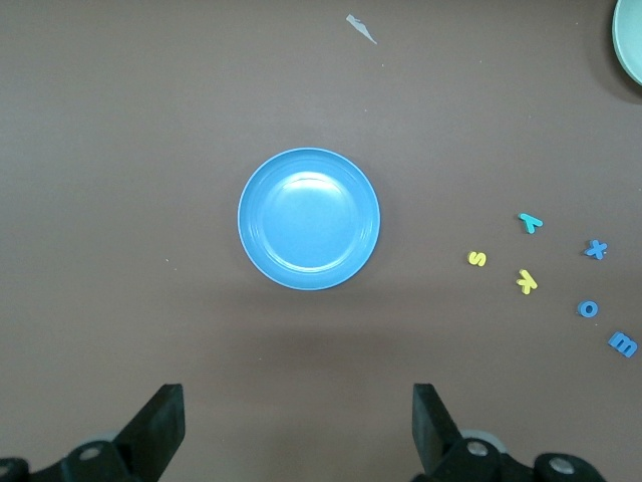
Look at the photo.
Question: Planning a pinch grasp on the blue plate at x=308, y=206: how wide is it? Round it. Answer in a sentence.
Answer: The breadth of the blue plate at x=308, y=206 is about 20 cm.

